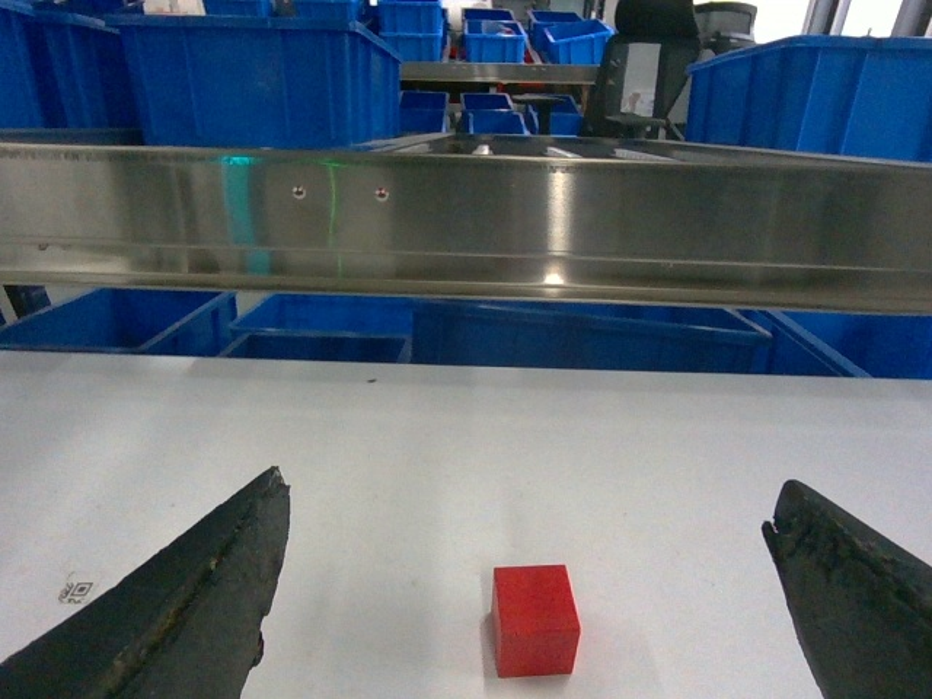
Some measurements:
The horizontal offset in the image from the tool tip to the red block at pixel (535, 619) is 14 millimetres to the right.
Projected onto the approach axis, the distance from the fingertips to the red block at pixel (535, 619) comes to 87 millimetres.
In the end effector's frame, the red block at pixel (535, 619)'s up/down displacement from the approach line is 151 millimetres down.
